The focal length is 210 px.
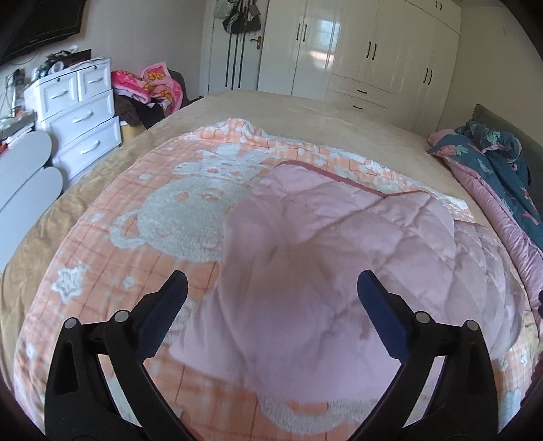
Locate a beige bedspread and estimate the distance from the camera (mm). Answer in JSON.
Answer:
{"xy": [339, 115], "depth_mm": 1088}

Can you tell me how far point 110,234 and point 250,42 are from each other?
298.3 centimetres

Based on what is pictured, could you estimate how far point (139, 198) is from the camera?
316 mm

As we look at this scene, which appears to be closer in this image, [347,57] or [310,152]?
[310,152]

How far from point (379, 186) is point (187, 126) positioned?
1.991 ft

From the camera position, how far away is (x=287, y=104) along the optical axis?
1053 mm

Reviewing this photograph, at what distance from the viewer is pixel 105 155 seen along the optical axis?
99.4 centimetres

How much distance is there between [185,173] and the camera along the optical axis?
1.284ft

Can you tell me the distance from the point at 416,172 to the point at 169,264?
0.834 metres

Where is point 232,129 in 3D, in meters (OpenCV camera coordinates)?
(-0.102, -0.227, 0.507)

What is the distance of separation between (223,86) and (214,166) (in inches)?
114.44

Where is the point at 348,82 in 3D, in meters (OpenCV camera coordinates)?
(0.878, -1.530, 1.911)

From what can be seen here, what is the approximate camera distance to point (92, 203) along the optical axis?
28.9 centimetres

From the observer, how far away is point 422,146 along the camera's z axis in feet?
3.537

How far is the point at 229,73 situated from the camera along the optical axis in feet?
8.060

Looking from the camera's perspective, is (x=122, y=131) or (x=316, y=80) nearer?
(x=122, y=131)

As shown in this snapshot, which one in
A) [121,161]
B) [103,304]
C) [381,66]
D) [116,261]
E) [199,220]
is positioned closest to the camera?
[103,304]

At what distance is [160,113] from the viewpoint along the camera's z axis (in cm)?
127.5

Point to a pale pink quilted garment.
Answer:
[322, 258]
